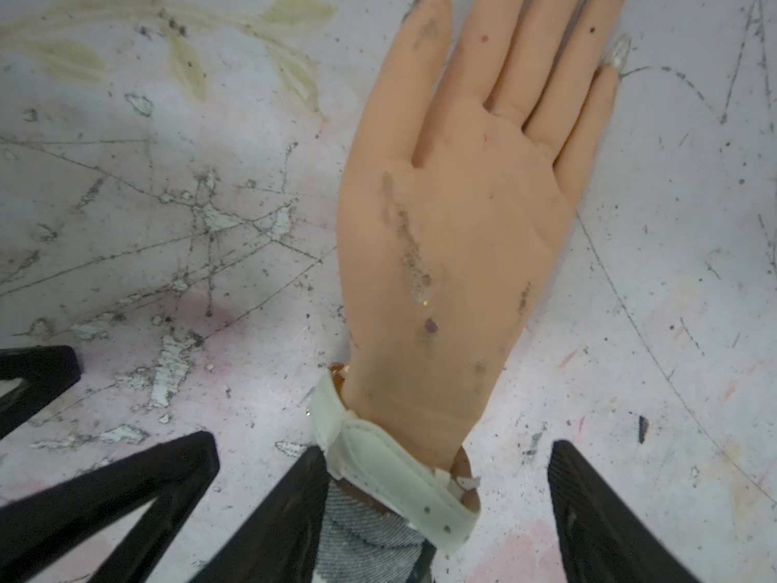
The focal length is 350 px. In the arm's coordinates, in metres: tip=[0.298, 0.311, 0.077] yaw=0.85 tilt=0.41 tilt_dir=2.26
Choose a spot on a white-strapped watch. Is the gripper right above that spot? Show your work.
White-strapped watch: at (368, 459)
Spot straight below the gripper: (432, 433)
Error right in the image ≈ -0.019 m
Error up in the image ≈ -0.002 m
Image right, in the arm's axes = (cos(yaw), sin(yaw)) = (cos(0.85), sin(0.85)) = (0.660, 0.751)
Image up, in the arm's axes = (-sin(yaw), cos(yaw)) = (-0.751, 0.660)
Move = error right × image right + error up × image up = -0.019 × (0.660, 0.751) + (-0.002) × (-0.751, 0.660) = (-0.011, -0.016) m
New position = tip + move = (0.298, 0.311) + (-0.011, -0.016) = (0.287, 0.295) m
Distance to move = √((-0.011)² + (-0.016)²) = 0.019 m
Lined up (within 0.02 m)? 0.019 < 0.02, so yes
